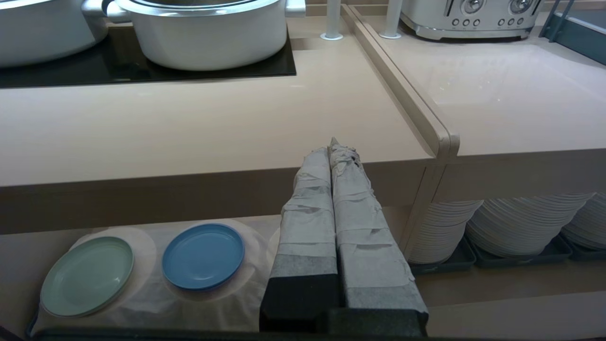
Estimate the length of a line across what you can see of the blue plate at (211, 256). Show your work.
Real span ≈ 19.1 cm
Endpoints: (163, 256), (243, 256)
Apparent span = 243 - 163 = 80 px
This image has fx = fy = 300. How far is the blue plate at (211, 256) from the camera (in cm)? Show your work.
Depth = focal length · real span / apparent span = 300 · 19.1 / 80 = 71.6 cm
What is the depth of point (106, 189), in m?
0.371
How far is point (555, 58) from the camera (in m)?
0.633
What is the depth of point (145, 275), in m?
0.708
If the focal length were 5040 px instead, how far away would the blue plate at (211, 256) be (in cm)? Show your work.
Depth = focal length · real span / apparent span = 5040 · 19.1 / 80 = 1203.3 cm
